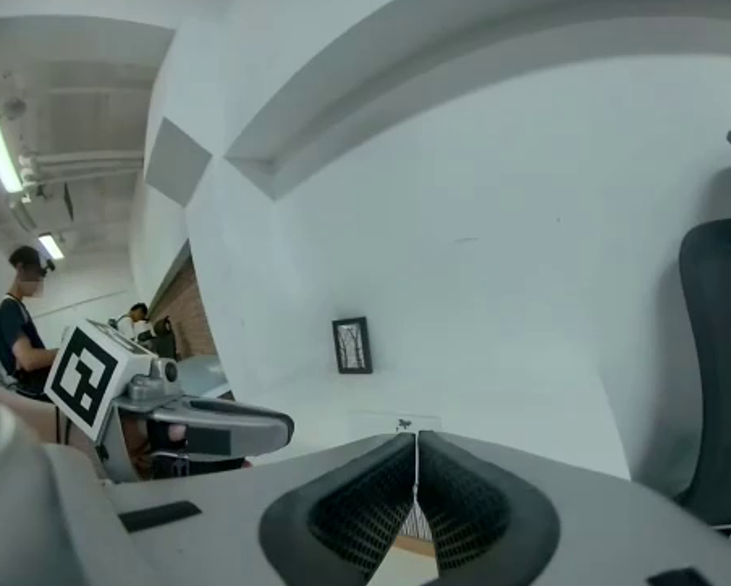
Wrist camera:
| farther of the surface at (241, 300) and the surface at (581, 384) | the surface at (241, 300) |
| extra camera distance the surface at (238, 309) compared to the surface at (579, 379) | 388 millimetres |
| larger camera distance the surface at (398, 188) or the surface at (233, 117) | the surface at (233, 117) |
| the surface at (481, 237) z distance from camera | 422 millimetres |
